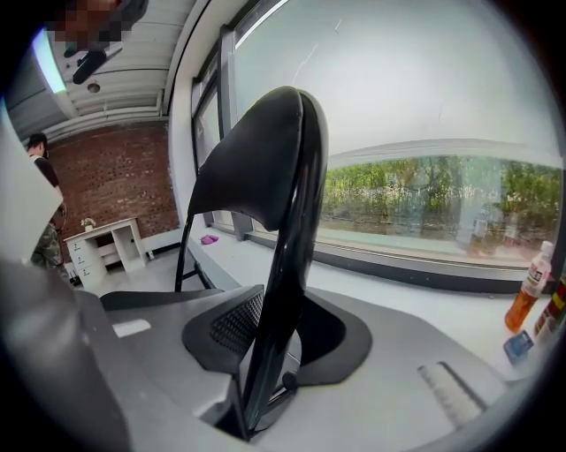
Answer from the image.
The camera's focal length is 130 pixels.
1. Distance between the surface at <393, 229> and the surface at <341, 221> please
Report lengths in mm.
about 201 mm
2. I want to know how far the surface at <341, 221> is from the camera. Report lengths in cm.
about 53.0 cm
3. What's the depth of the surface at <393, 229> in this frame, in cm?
about 38.7 cm
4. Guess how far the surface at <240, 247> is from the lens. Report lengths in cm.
about 80.6 cm
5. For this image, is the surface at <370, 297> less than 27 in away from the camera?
yes
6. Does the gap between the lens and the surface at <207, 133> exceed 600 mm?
yes
